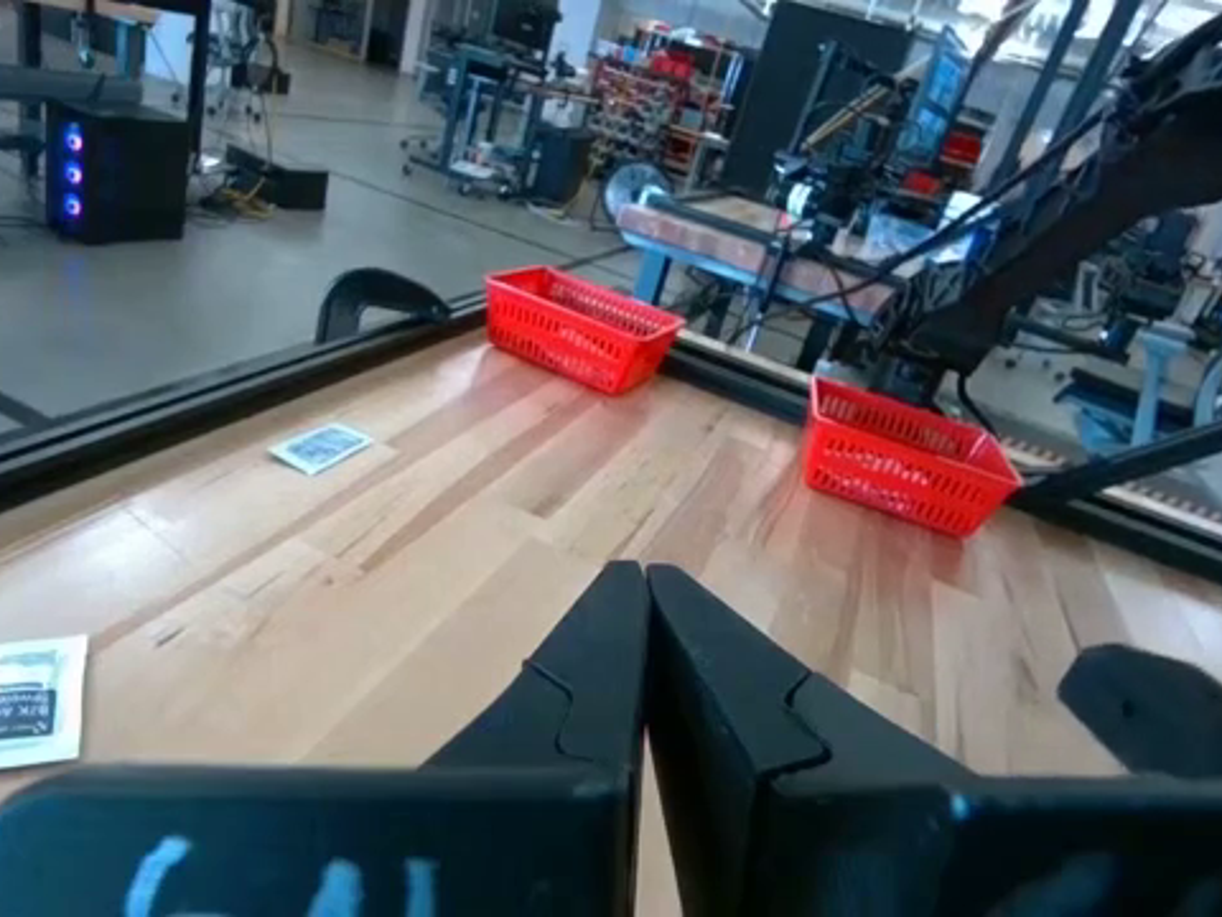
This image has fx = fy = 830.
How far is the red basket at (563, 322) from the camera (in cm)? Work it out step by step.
Actual size ≈ 15.7 cm
Opposite edges: (486, 291), (658, 361)
Apparent size = √((658 - 486)² + (361 - 291)²) = 186 px
Depth = focal length × actual size / apparent size = 830 × 15.7 / 186 = 70.1 cm
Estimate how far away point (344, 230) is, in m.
4.114
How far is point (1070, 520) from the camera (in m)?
0.698
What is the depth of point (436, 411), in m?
0.564
